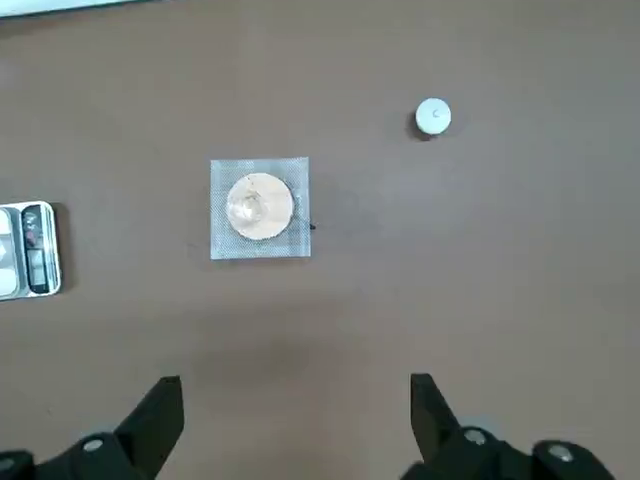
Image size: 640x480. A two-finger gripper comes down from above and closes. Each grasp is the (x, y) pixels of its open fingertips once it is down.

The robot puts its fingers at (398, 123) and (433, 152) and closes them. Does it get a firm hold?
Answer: No

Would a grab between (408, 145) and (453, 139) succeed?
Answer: No

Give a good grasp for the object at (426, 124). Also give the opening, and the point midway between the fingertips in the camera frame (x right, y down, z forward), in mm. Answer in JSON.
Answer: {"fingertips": [[411, 107], [447, 136]], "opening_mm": 72, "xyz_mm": [168, -187, 602]}

